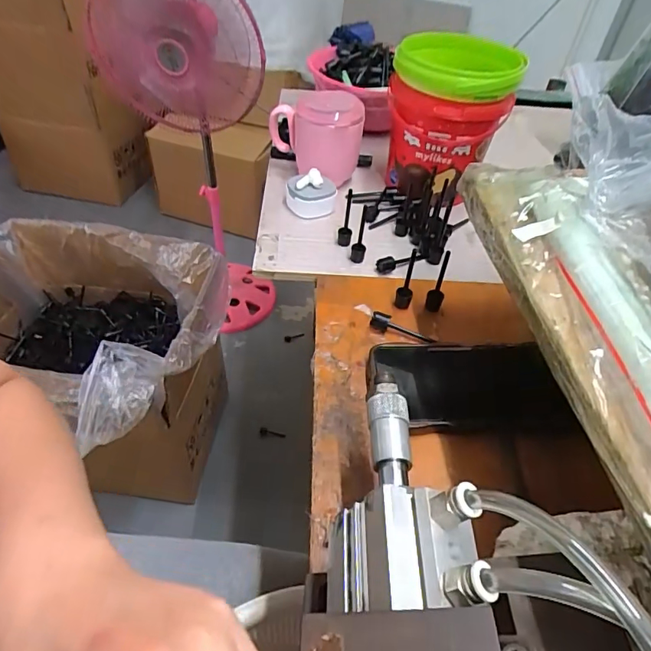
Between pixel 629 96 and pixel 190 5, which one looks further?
pixel 190 5

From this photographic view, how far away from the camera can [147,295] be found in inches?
39.90

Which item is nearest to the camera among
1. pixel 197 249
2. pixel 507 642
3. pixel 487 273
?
pixel 507 642

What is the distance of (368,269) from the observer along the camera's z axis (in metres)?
0.468

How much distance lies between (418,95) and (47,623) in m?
0.496

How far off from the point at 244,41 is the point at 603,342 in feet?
3.056

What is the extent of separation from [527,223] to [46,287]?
1034 mm

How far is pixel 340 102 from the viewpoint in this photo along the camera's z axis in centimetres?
51.5

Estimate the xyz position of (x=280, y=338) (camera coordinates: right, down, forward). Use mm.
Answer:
(-131, 37, 1356)

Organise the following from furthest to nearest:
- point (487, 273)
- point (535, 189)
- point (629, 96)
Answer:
point (487, 273) → point (629, 96) → point (535, 189)

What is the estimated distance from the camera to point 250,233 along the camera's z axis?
5.760 ft

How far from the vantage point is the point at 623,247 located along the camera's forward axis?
260 millimetres

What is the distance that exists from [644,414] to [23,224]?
41.95 inches

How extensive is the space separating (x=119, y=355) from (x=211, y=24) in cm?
68.4

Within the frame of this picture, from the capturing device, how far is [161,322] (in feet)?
3.257

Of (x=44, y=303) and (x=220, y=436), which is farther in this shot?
(x=220, y=436)

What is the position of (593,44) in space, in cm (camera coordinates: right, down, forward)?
(84.4, -88.2, 146.1)

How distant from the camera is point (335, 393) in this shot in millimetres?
359

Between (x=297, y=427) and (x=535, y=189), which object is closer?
(x=535, y=189)

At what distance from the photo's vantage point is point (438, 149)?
19.59 inches

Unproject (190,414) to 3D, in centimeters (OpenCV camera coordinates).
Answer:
(-26.1, 17.2, 89.8)

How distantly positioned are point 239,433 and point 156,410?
0.415m

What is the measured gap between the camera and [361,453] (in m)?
0.326
